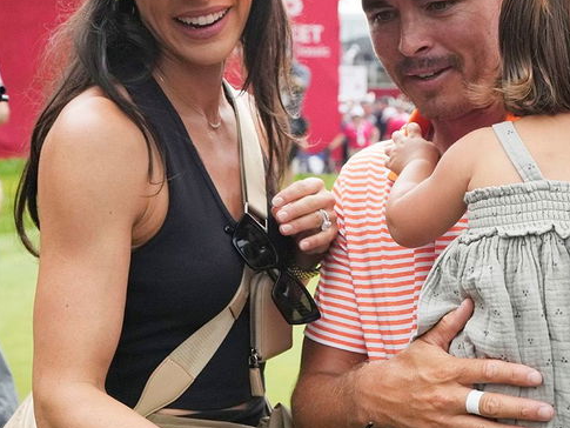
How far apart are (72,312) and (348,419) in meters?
0.48

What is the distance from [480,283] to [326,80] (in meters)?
13.4

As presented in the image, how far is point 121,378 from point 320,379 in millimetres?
343

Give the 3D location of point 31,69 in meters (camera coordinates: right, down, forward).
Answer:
(-2.34, -1.34, 10.04)

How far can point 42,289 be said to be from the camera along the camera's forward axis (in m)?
1.70

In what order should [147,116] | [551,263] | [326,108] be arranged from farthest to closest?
1. [326,108]
2. [147,116]
3. [551,263]

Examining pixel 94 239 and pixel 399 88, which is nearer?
pixel 94 239

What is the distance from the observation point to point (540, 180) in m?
1.53

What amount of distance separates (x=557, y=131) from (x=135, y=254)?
0.72m

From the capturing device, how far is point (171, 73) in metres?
1.95

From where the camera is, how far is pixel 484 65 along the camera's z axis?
2.06 metres

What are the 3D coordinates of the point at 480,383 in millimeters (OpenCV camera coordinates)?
(288, 251, 1543)

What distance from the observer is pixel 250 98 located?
7.28ft

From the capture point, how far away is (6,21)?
10001mm

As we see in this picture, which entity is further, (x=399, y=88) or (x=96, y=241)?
(x=399, y=88)

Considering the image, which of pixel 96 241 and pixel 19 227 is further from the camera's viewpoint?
pixel 19 227

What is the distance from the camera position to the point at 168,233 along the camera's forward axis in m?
1.81

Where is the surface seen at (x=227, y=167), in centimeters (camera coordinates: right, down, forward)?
(-11, -9, 201)

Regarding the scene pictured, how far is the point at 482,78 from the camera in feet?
6.76

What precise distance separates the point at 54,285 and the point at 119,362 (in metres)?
0.22

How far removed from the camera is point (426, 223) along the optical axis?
1.65 m

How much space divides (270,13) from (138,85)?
0.43m

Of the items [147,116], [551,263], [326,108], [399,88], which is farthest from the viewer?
[326,108]
